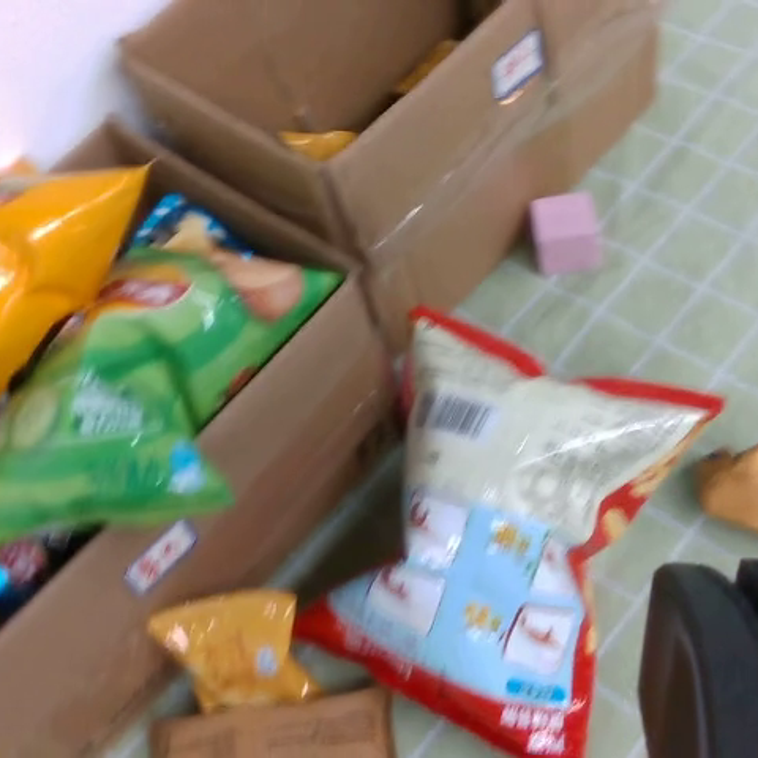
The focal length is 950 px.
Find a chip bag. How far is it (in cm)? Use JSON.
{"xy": [529, 466], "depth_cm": 44.3}
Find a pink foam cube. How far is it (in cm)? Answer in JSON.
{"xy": [564, 220], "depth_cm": 65.0}
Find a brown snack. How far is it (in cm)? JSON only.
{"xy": [343, 725], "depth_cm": 46.5}
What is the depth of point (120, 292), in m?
0.418
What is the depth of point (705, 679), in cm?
8.5
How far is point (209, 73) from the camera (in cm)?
59.6
